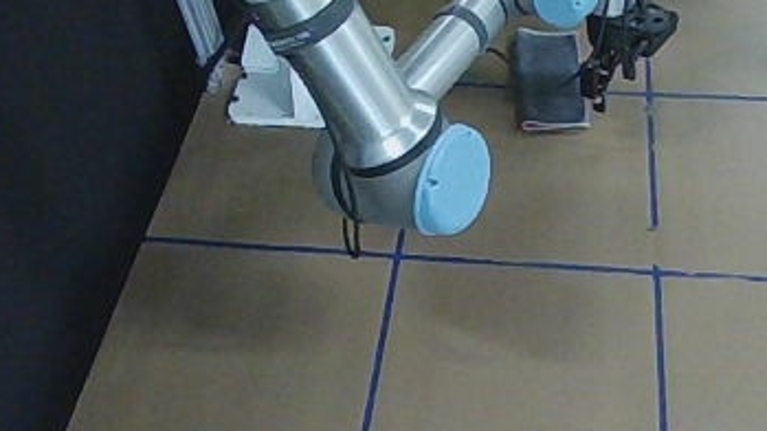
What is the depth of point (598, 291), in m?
1.214
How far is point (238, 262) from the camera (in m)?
1.243
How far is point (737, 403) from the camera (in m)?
1.108
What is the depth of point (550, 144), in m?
1.392
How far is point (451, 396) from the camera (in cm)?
111.5
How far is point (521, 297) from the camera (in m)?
1.203
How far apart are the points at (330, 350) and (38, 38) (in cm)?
56.9
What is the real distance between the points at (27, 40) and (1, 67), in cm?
6.5
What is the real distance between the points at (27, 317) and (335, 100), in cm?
66.5
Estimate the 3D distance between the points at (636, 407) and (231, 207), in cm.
71.3
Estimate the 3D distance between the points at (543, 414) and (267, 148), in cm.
67.7
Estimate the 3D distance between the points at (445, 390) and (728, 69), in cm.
83.5
